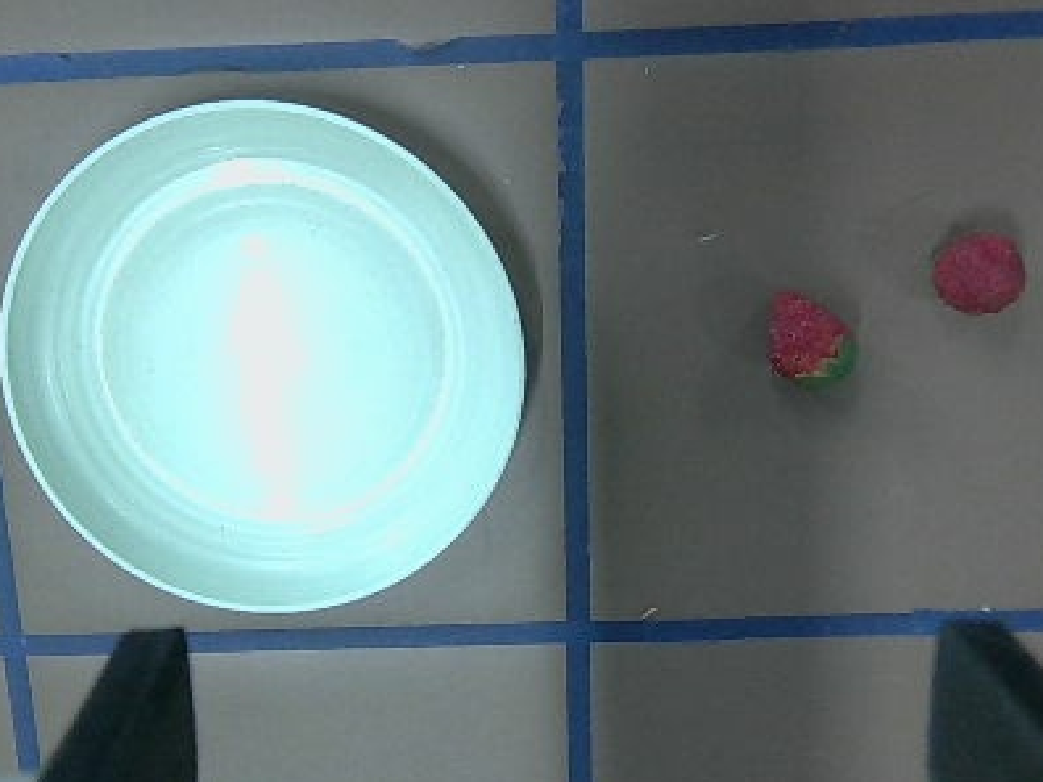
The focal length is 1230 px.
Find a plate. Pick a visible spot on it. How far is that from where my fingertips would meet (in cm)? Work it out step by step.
Where the fingertips would meet: pixel (560, 651), depth ≈ 15.9 cm
Plate: pixel (267, 354), depth ≈ 47.7 cm
Forward = object depth - fingertip depth = 47.7 - 15.9 = 31.8 cm
Right of the fingertips ≈ -9.0 cm
Down from the fingertips ≈ -3.8 cm
Total distance = sqrt(forward^2 + right^2 + down^2) = sqrt(31.8^2 + (-9.0)^2 + (-3.8)^2) = 33.3 cm
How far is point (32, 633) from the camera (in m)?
0.52
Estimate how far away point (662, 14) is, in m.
0.45
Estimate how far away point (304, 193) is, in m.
0.46
